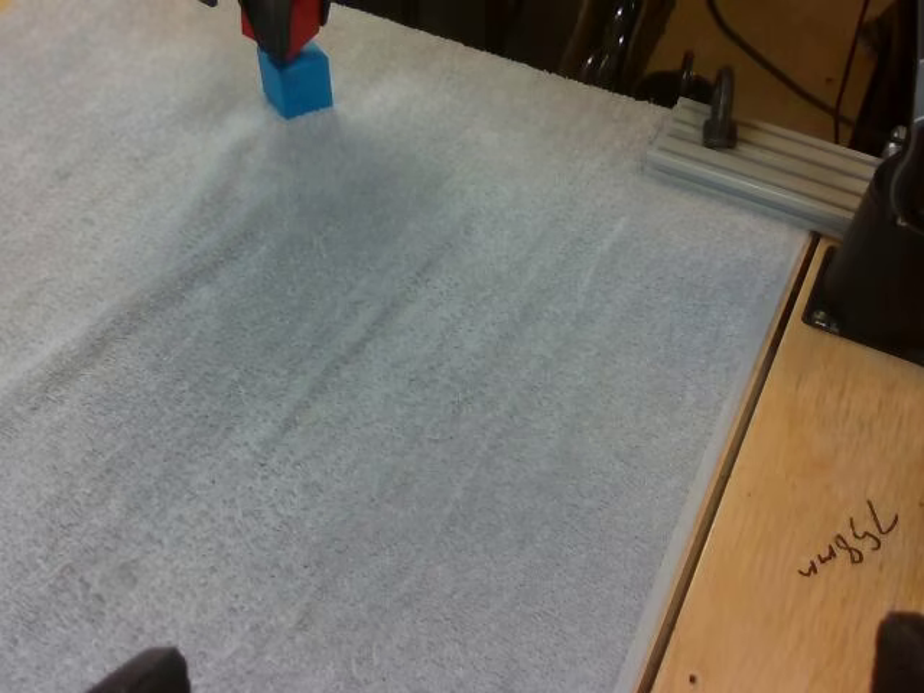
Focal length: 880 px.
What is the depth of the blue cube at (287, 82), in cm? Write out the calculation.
True span ≈ 4.9 cm
Edge pixels: (263, 85), (330, 77)
Span in pixels = √((330 - 263)² + (85 - 77)²) = 67 px
Distance = focal length · true span / span in pixels = 880 · 4.9 / 67 = 64.4 cm
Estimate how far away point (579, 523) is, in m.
0.430
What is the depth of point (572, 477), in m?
0.449
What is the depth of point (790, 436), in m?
0.470
